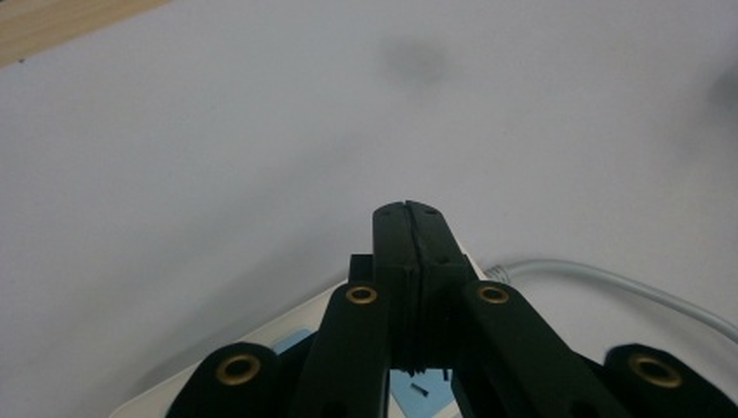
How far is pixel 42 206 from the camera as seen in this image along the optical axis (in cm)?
19.9

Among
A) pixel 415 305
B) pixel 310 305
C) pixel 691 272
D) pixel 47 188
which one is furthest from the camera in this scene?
pixel 691 272

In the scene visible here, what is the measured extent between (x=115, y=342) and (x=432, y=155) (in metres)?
0.20

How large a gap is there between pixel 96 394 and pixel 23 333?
0.151 ft

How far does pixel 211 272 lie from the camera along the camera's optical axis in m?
0.19

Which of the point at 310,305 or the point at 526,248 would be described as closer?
the point at 310,305

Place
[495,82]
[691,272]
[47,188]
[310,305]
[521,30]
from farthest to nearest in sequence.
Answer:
1. [521,30]
2. [495,82]
3. [691,272]
4. [47,188]
5. [310,305]

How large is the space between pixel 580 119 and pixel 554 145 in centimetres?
3.9

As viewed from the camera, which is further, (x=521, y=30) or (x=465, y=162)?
(x=521, y=30)

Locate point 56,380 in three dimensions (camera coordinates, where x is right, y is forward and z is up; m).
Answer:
(-0.136, 0.164, -0.076)

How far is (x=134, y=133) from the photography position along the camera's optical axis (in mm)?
226

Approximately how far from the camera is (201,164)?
0.22 metres

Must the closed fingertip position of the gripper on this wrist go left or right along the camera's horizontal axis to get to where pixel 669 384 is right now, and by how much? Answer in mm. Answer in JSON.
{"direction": "right", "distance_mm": 33}

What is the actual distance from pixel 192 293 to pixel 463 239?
0.491 feet

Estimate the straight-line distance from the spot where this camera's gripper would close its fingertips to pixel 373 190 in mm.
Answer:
117

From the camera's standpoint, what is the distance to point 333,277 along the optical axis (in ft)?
0.66

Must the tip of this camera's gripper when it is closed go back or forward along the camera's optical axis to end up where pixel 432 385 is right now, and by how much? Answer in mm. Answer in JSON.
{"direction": "forward", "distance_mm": 41}

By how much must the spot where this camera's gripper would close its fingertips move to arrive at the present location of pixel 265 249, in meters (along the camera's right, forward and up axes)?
(-0.065, 0.090, -0.016)

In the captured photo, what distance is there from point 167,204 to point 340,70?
14.7 cm

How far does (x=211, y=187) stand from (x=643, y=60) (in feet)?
1.19

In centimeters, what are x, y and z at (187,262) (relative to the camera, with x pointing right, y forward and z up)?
(-9.3, 19.5, -2.8)

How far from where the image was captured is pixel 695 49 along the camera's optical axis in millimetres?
340

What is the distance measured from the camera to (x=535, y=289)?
0.21m

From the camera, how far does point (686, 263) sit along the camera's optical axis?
0.759ft

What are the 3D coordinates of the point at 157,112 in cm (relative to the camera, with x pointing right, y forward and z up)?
(-13.2, 23.5, 6.0)

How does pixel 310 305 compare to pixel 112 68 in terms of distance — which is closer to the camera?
pixel 310 305

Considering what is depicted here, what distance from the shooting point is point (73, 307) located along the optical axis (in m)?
0.18
